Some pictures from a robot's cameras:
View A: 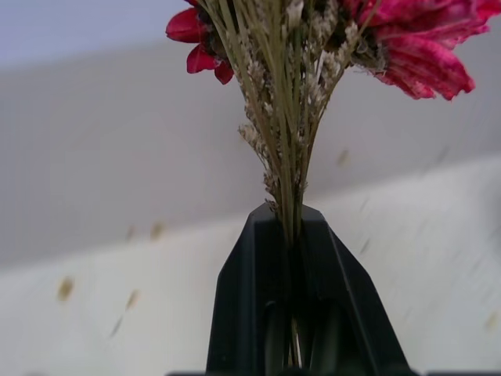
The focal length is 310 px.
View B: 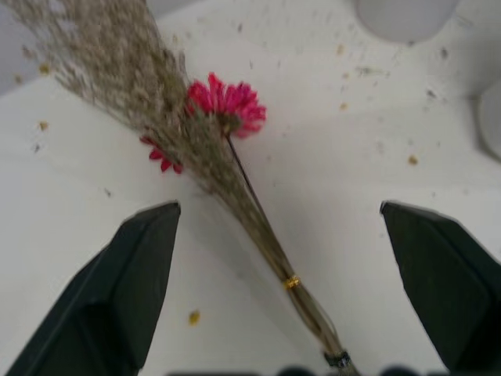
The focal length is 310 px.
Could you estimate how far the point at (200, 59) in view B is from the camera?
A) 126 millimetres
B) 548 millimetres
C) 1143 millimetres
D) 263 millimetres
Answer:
D) 263 millimetres
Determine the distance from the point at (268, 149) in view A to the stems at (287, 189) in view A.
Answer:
11 millimetres
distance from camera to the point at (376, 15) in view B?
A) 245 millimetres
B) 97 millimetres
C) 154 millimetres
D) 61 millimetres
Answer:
A) 245 millimetres
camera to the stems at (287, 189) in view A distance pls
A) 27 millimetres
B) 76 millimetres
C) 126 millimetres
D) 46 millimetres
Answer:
B) 76 millimetres
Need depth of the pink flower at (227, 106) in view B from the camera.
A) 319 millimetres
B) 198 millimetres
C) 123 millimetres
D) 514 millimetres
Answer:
B) 198 millimetres
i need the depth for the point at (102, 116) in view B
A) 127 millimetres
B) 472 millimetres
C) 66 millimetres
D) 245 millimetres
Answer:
D) 245 millimetres
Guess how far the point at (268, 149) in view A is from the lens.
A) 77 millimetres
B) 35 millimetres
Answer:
A) 77 millimetres
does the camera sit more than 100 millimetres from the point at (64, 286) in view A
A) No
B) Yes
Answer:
B) Yes
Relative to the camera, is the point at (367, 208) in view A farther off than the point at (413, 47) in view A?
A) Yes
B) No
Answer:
A) Yes
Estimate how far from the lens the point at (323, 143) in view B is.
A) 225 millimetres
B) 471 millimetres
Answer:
A) 225 millimetres
